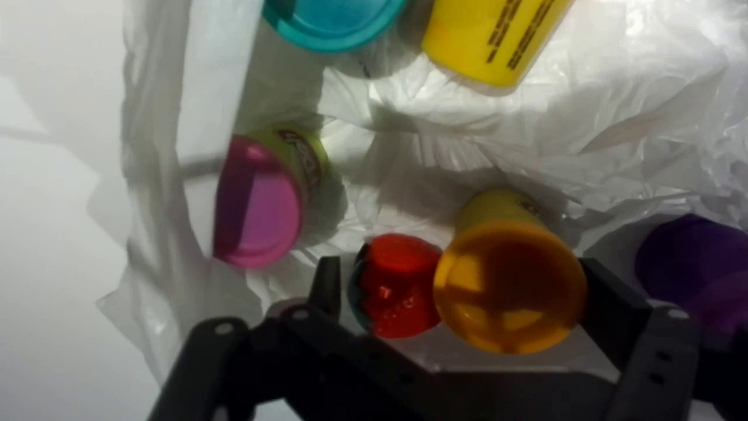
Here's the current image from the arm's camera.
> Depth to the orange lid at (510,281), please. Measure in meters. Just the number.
0.145
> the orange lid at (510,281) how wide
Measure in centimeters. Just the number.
5.0
